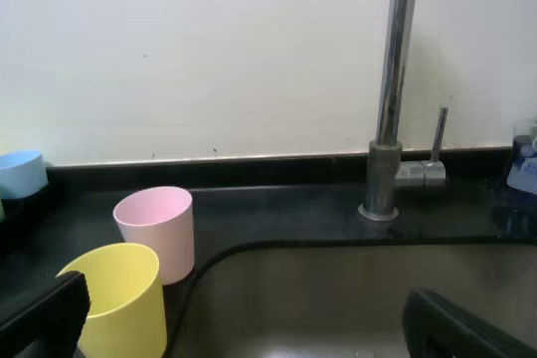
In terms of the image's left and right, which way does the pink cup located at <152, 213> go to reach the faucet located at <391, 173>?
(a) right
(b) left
a
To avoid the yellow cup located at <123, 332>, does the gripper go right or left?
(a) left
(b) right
b
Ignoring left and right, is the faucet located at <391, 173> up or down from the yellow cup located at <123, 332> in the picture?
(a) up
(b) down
a
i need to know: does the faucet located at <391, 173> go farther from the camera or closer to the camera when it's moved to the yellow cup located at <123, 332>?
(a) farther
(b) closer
b
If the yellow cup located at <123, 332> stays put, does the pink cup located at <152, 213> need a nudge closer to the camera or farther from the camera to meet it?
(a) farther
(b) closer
b
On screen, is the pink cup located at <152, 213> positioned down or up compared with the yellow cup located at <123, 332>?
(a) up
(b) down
a
